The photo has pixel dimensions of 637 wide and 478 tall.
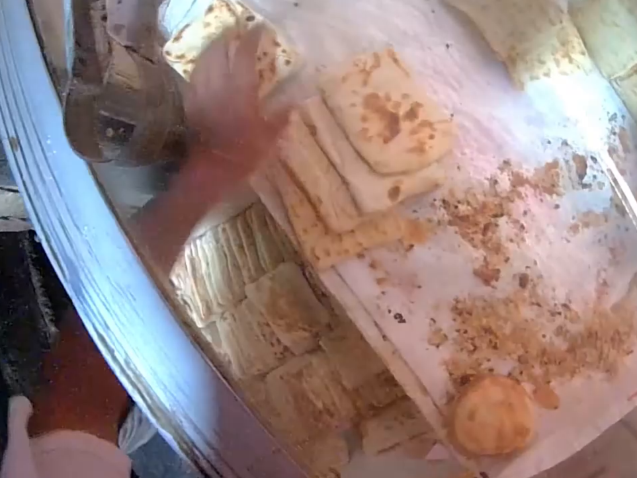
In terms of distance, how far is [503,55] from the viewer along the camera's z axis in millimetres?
454

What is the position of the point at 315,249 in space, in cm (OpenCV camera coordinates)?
(-0.3, 1.2, 47.3)

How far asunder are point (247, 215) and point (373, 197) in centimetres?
38.6

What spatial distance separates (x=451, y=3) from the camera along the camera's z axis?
46.7 centimetres

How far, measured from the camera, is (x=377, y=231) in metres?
0.46

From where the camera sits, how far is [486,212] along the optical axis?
460 millimetres

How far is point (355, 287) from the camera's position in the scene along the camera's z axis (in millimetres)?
481

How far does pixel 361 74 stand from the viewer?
1.426 feet

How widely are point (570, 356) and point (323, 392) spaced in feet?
1.61

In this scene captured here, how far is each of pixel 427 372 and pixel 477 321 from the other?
8.8 cm

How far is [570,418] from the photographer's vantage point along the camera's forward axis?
39.7cm

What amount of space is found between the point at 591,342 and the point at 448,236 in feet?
0.75

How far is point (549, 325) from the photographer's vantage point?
443 mm

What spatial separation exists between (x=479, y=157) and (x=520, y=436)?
1.112 feet

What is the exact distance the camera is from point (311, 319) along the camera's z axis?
2.536 ft

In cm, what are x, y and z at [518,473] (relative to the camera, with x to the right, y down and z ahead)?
(22.8, 27.7, 38.8)

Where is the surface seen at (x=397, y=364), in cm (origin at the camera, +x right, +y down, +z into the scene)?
(9.2, 14.8, 46.5)
